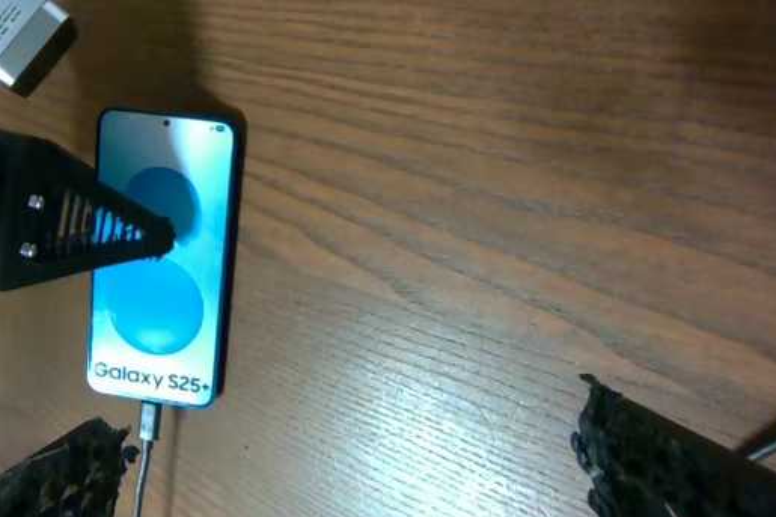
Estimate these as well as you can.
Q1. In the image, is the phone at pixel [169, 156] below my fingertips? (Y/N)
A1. N.

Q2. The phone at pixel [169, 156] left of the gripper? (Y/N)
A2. Y.

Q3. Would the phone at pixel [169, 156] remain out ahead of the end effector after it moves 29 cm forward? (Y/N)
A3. N.

